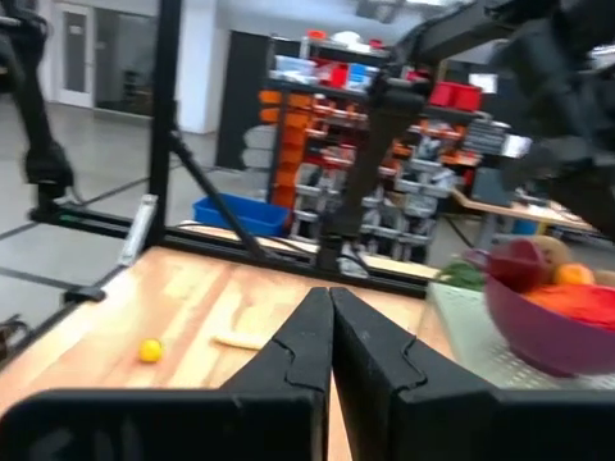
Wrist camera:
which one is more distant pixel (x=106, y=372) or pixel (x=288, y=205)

pixel (x=288, y=205)

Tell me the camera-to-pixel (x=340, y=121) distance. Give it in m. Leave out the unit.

2.400

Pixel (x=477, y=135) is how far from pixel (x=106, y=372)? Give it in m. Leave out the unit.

3.894

